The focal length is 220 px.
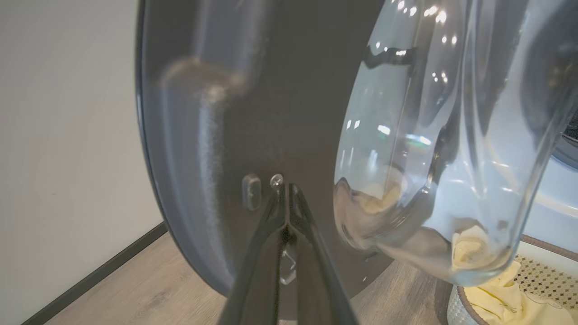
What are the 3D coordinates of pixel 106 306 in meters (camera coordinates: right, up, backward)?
(-0.514, -0.425, -0.602)

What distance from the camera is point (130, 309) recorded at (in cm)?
58.7

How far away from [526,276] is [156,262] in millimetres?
957

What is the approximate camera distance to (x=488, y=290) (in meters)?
0.40

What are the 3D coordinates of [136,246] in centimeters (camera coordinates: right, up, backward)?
(-50.6, -29.7, -72.8)

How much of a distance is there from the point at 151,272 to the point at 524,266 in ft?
3.12

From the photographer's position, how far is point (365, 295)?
0.52 meters

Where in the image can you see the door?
[212,113]

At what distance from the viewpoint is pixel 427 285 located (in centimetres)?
50.8

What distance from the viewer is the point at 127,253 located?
705 mm

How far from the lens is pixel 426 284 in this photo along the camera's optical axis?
0.51 metres

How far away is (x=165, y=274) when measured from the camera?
663 mm

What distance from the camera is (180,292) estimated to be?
24.02 inches
